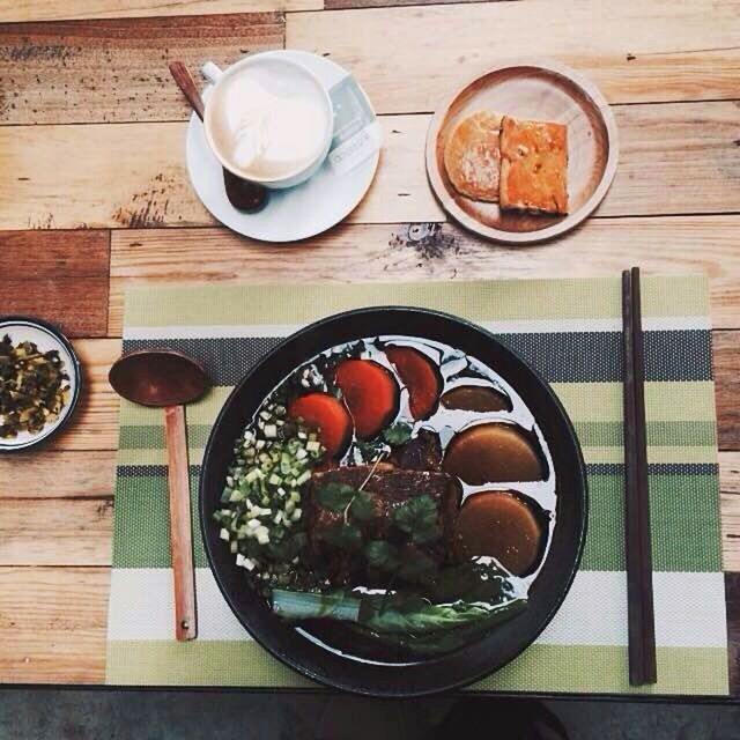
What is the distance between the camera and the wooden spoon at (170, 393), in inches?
It's about 36.6 in away.
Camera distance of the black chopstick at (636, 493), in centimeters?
Its depth is about 89.6 cm.
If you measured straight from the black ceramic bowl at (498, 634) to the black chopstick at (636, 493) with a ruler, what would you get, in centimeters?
About 14.2 cm apart.
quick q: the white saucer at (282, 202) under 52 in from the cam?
Yes.
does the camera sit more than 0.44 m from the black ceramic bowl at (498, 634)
Yes.
